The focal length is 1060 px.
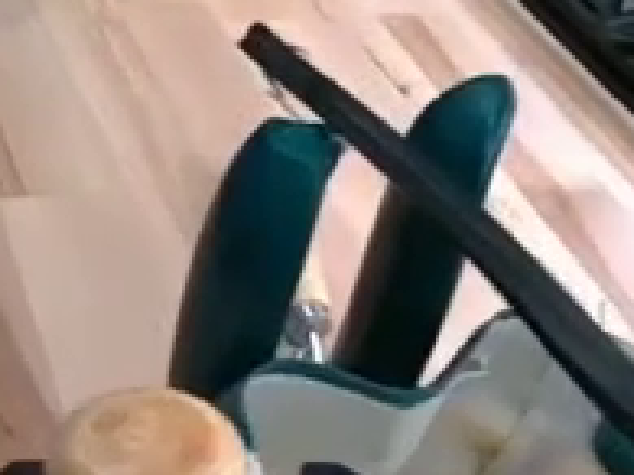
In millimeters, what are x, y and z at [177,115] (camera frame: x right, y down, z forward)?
(-60, -52, 450)

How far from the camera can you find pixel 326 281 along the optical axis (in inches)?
15.45

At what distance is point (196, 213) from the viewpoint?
40.4 cm

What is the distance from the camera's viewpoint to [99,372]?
330 mm

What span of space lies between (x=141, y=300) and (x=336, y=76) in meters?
0.188

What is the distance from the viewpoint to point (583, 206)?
1.562 ft

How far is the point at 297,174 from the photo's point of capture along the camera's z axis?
13.9cm

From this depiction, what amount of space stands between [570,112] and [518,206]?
9.0 centimetres

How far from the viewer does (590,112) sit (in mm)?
541

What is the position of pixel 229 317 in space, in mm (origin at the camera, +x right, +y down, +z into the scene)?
(-12, 11, 146)

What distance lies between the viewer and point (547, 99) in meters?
0.539

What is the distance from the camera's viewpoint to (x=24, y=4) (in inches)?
19.18

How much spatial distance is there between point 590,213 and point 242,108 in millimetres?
151

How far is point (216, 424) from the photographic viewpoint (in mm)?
95

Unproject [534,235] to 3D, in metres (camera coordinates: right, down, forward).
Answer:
(0.084, 0.000, 0.450)

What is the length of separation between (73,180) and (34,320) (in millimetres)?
78
